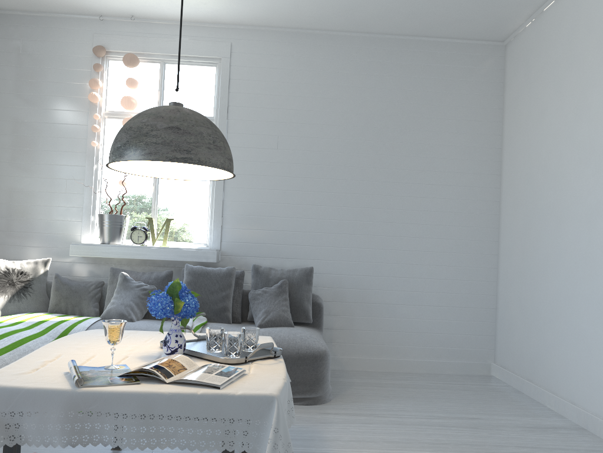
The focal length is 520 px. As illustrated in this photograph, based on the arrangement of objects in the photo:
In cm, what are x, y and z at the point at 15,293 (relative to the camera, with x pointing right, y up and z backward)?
(-268, -54, -488)

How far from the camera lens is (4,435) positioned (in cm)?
181

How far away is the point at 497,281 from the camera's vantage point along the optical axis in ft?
18.8

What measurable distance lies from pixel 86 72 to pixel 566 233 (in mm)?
5039

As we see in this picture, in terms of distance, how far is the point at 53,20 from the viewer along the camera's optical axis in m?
5.64

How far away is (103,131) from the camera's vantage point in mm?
5679

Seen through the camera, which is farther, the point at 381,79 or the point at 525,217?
the point at 381,79

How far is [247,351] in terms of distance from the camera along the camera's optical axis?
103 inches

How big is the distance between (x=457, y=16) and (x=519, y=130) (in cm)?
131

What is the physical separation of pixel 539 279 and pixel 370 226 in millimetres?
1773

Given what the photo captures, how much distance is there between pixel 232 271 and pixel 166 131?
297 cm

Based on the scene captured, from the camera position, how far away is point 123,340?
111 inches

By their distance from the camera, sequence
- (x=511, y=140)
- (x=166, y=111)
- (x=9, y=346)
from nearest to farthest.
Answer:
1. (x=166, y=111)
2. (x=9, y=346)
3. (x=511, y=140)

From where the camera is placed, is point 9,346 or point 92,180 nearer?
point 9,346

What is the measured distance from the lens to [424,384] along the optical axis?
513 cm

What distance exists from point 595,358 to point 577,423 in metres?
0.57

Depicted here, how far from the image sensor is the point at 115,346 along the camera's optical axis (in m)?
2.64

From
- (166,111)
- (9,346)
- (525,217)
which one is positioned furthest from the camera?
(525,217)

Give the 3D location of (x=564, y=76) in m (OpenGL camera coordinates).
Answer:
(2.30, 1.39, -4.56)

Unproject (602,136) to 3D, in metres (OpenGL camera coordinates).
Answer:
(2.29, 0.76, -3.97)

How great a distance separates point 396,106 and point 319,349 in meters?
2.92

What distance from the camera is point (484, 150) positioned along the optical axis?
580 cm
